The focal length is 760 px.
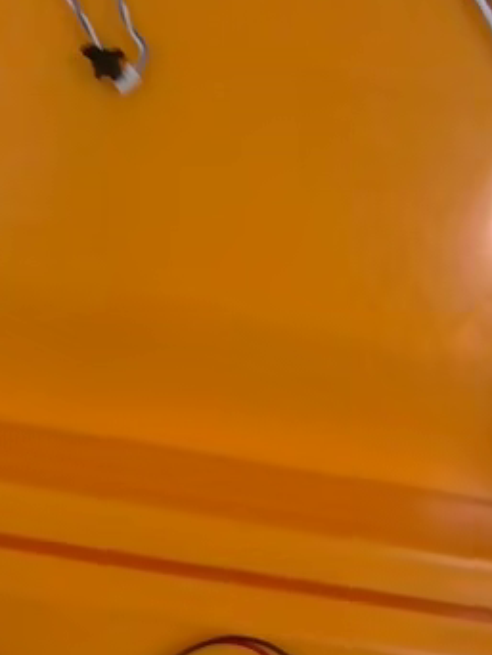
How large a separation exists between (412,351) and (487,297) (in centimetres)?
3.3

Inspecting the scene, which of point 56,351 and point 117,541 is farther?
point 56,351

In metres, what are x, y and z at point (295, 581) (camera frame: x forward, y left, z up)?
(0.215, -0.015, -0.074)

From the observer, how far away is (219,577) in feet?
0.699

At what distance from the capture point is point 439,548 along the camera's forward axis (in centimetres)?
22.4

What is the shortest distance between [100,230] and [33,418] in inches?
2.77

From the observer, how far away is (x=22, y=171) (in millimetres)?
264

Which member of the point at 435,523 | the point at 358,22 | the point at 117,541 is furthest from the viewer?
the point at 358,22

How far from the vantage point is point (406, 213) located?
10.97 inches

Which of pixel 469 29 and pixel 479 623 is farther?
pixel 469 29

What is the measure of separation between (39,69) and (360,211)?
12.0cm

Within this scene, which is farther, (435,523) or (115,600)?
(435,523)

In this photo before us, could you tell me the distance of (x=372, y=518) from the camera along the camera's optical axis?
0.792 ft

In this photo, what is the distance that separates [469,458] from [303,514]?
8.6 centimetres

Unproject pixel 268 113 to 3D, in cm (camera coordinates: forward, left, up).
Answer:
(27.2, -0.7, 7.2)

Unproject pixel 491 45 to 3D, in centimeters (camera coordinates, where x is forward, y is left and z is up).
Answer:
(27.9, -8.3, 9.5)

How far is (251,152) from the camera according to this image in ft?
0.892

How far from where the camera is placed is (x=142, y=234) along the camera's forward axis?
269 millimetres

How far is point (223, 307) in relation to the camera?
0.273 meters

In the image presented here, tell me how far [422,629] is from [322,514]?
1.76 inches

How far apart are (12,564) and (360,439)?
0.135 metres

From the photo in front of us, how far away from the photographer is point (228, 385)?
0.898 feet

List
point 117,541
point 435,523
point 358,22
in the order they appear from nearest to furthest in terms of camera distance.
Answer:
point 117,541 < point 435,523 < point 358,22
